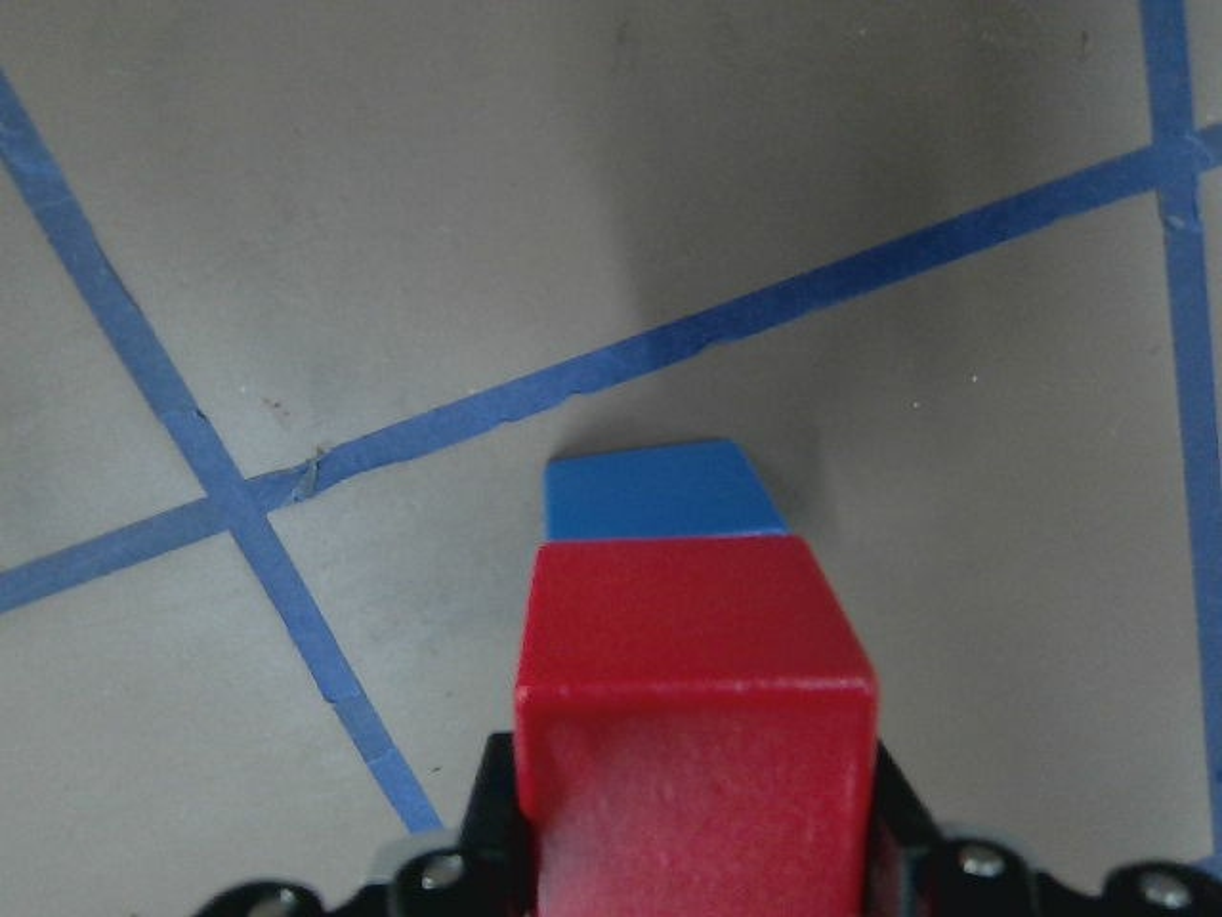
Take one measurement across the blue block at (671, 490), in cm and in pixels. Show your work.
Real size ~ 4.9 cm
Edge pixels: (545, 496), (764, 487)
Size in the image = sqrt((764 - 545)**2 + (496 - 487)**2) = 219 px
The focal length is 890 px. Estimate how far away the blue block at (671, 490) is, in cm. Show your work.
Distance = focal length * real size / size in the image = 890 * 4.9 / 219 = 19.9 cm
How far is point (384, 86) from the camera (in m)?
0.183
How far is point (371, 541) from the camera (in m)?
0.222
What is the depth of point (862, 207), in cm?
20.1
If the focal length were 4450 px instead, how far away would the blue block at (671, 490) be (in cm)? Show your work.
Distance = focal length * real size / size in the image = 4450 * 4.9 / 219 = 99.6 cm
